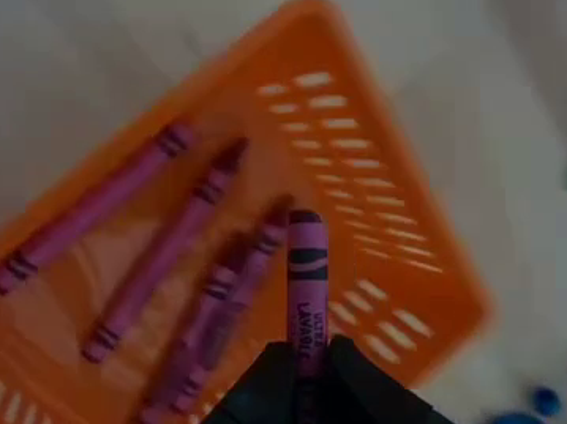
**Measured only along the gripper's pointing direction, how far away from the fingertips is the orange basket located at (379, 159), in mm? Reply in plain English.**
Along where the gripper points, the separation between its tips and the orange basket located at (379, 159) is 49 millimetres.

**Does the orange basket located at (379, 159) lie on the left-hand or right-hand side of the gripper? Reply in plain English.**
The lateral correction needed for the orange basket located at (379, 159) is to the right.

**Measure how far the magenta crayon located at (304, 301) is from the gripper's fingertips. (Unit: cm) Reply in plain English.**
The separation between the fingertips and the magenta crayon located at (304, 301) measures 1.8 centimetres.

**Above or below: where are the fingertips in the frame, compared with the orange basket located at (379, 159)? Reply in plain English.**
The fingertips appear below the orange basket located at (379, 159) in the frame.

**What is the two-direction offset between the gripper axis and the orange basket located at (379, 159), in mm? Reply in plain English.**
The sideways and vertical offset from the gripper's axis to the orange basket located at (379, 159) is 23 millimetres right and 34 millimetres up.

